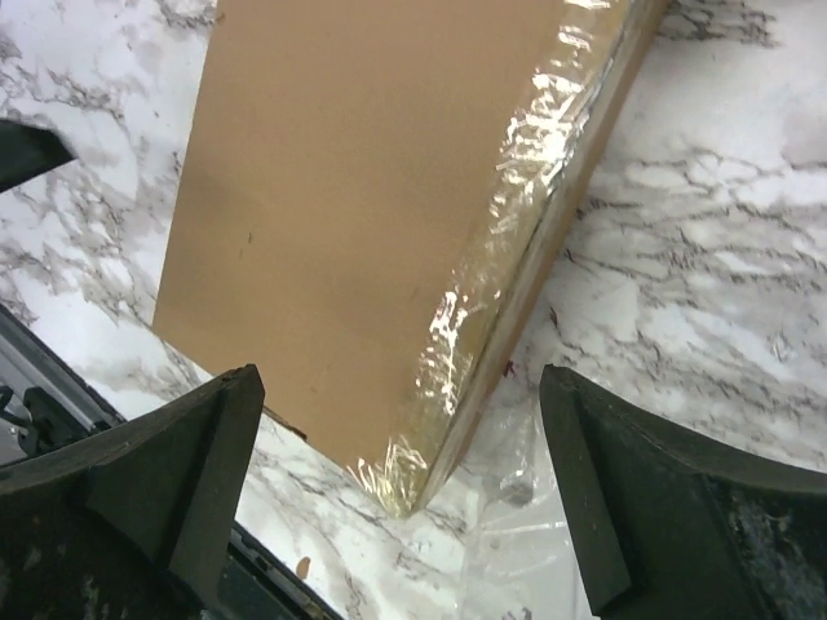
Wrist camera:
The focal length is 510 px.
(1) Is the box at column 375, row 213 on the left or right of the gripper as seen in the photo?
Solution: left
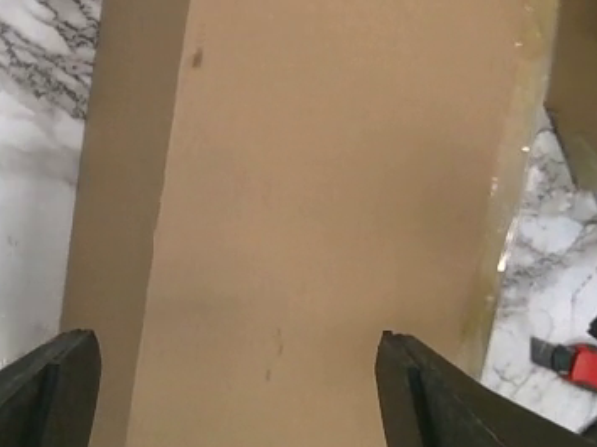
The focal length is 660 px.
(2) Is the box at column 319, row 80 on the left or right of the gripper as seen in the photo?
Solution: right
